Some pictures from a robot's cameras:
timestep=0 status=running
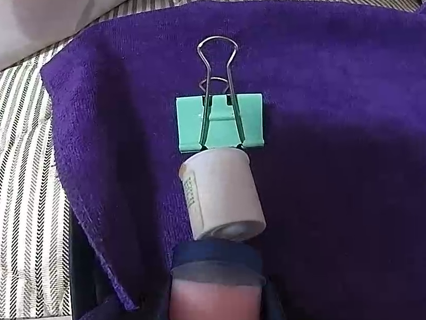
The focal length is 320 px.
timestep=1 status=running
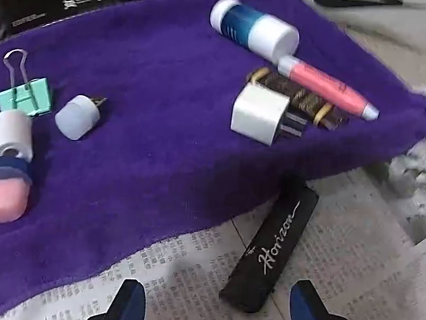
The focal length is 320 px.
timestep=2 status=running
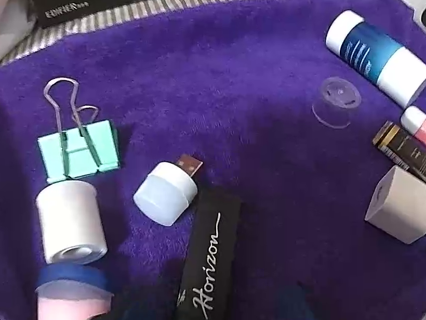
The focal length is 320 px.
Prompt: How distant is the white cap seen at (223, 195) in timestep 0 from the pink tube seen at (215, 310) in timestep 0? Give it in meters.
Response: 0.041 m

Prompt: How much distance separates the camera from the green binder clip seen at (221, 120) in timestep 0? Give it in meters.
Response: 0.148 m

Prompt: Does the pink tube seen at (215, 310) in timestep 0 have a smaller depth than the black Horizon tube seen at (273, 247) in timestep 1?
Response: Yep

